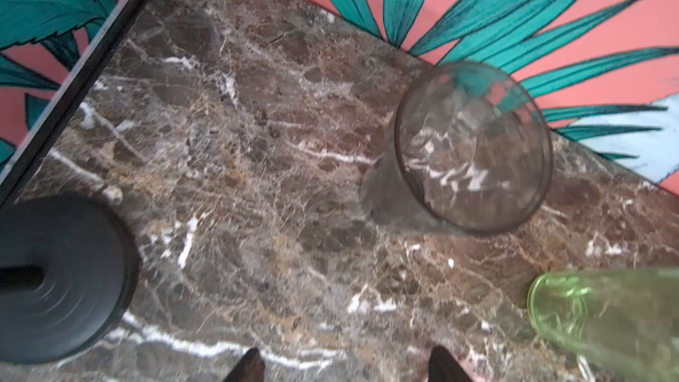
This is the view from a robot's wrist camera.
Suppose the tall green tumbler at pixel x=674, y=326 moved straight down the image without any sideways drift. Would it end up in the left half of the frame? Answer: No.
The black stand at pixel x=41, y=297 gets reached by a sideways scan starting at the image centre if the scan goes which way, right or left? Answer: Left.
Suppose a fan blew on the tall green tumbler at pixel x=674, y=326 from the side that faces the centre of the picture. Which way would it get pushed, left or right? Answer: Right.
